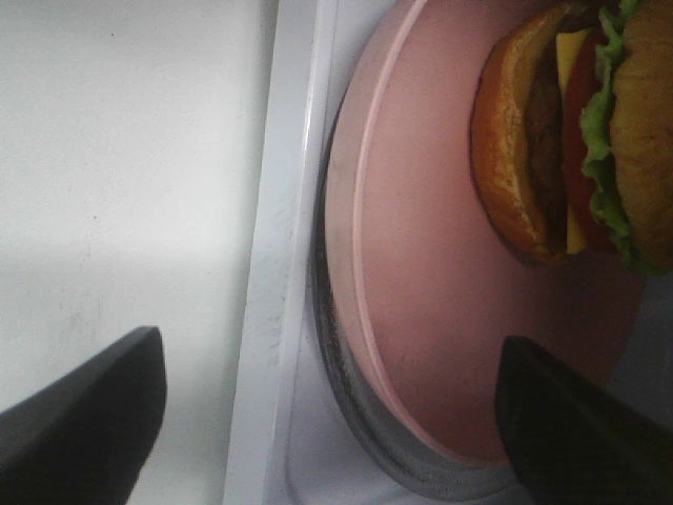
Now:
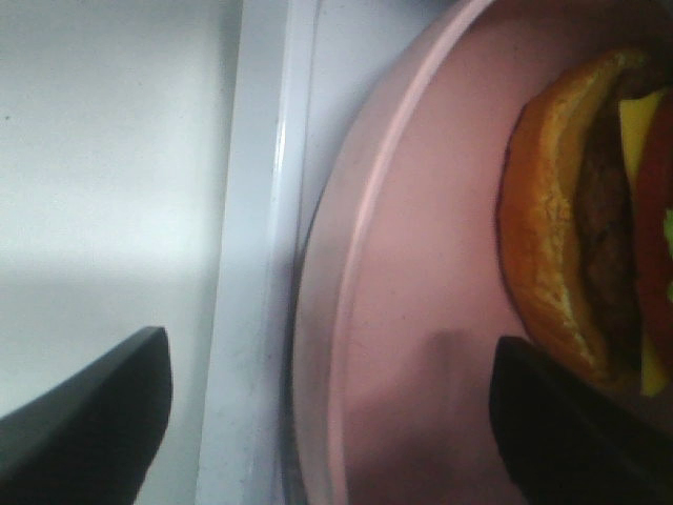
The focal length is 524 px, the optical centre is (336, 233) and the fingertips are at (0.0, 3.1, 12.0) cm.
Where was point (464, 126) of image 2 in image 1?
[448, 56]
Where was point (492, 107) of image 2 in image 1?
[471, 44]
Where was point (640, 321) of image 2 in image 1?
[566, 197]
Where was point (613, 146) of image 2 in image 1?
[553, 69]
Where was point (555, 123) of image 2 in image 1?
[514, 53]
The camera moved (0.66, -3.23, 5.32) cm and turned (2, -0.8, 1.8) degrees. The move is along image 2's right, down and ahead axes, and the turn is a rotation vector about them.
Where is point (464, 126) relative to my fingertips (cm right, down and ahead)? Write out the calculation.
In image 1: (448, 56)
Lens distortion: small
Without the rotation = (448, 56) rotated by (-2, 0.8, -1.8) degrees = (449, 72)
Disparity in y = 72 - 126 = -54 px
Pixels from centre = 72 - 233 = -161 px
Depth = (focal length * move down - pixels from centre * move ahead) / disparity = (524 * (-3.23) - (-161) * 5.32) / (-54) = (-1692.52 - (-856.52)) / (-54) = -836 / (-54) = 15.5 cm
Right of the camera = (x - centre x) * depth / focal length = (464 - 336) * 15.5 / 524 = 3.8 cm
Down from the camera = (y - centre y) * depth / focal length = (126 - 233) * 15.5 / 524 = -3.2 cm
Offset = (right, down, depth) - fingertips = (3.8, -3.2, 15.5) - (0.0, 3.1, 12.0) = (3.8, -6.3, 3.5) cm
Is that point where the fingertips would close? no
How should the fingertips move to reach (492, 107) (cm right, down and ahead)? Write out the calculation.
In image 1: (471, 44)
Lens distortion: small
Without the rotation = (471, 44) rotated by (-2, 0.8, -1.8) degrees = (471, 60)
Disparity in y = 60 - 107 = -47 px
Pixels from centre = 60 - 233 = -173 px
Depth = (focal length * move down - pixels from centre * move ahead) / disparity = (524 * (-3.23) - (-173) * 5.32) / (-47) = (-1692.52 - (-920.36)) / (-47) = -772.16 / (-47) = 16.4 cm
Right of the camera = (x - centre x) * depth / focal length = (492 - 336) * 16.4 / 524 = 4.9 cm
Down from the camera = (y - centre y) * depth / focal length = (107 - 233) * 16.4 / 524 = -3.9 cm
Offset = (right, down, depth) - fingertips = (4.9, -3.9, 16.4) - (0.0, 3.1, 12.0) = (4.9, -7.0, 4.4) cm
Is that point where the fingertips would close? no
